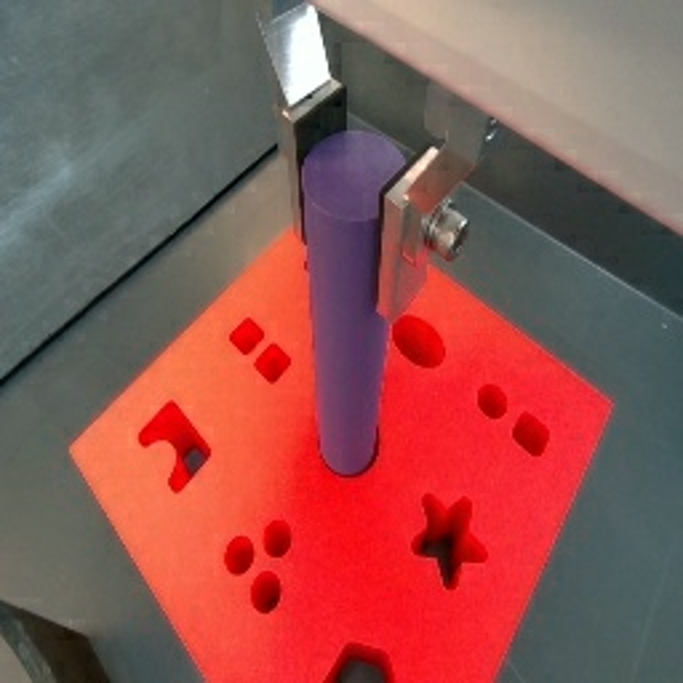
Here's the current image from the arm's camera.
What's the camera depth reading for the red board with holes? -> 208 millimeters.
